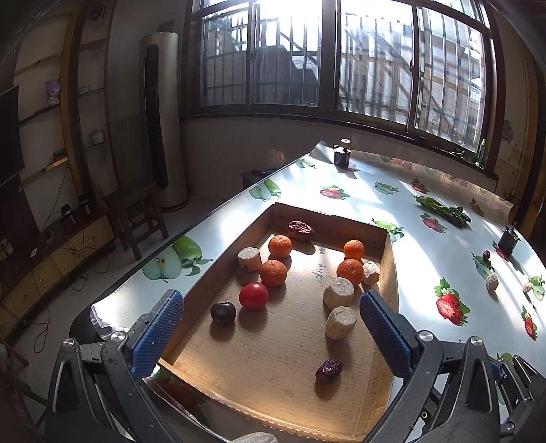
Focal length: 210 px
[request] Please report the distance between the lens and the red tomato at (253, 295). Round it.
[reply] about 8 inches
[request] Does the width of the red tomato at (253, 295) exceed 2 inches? (Y/N)
[reply] N
[request] The bigger orange at (273, 273) and the cardboard tray at (258, 366): which one is nearer to the camera?
[reply] the cardboard tray
[request] Distance between the bigger orange at (273, 273) and the cardboard tray at (258, 366) please
Round it.
[reply] about 4 inches
[request] Compared to 0.66 inches, is the bigger orange at (273, 273) wider? (Y/N)
[reply] Y
